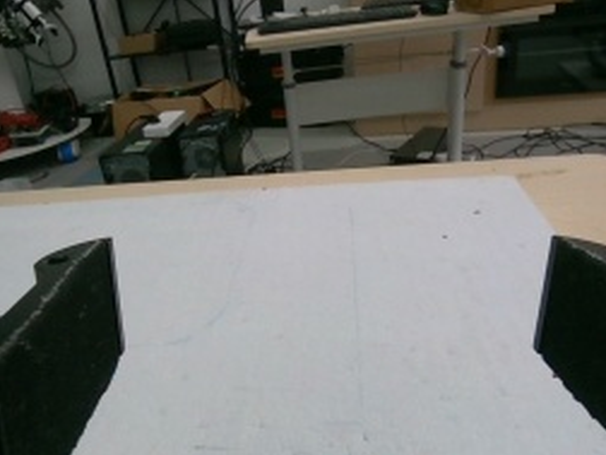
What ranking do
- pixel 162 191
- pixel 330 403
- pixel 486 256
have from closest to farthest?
1. pixel 330 403
2. pixel 486 256
3. pixel 162 191

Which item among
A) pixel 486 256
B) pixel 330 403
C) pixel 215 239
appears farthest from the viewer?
pixel 215 239

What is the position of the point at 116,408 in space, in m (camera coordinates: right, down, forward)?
(-0.085, 0.083, 0.231)

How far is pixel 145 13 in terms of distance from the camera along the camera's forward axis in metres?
3.35

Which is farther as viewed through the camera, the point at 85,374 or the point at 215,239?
the point at 215,239

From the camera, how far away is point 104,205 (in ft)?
1.52

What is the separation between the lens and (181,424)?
22.0cm

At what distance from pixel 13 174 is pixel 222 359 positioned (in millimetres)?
2939

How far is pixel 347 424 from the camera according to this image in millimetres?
214

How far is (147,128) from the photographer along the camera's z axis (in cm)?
174.8

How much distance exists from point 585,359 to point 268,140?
9.184 ft

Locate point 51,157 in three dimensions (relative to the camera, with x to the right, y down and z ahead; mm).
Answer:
(-1442, -399, 2928)

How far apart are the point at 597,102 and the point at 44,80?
3.18 m

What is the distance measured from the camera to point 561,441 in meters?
0.20

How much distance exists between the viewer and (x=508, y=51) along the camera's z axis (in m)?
2.48

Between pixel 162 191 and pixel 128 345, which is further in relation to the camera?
pixel 162 191

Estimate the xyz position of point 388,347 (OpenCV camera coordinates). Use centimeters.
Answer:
(4.1, 5.9, 25.5)

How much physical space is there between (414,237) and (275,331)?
12.9 cm

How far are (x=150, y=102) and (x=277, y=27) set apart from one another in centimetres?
137.0

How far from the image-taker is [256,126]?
306.8 cm

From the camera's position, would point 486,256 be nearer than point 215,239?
Yes

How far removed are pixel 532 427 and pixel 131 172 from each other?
1570 mm

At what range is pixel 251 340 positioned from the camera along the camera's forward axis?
0.27 meters
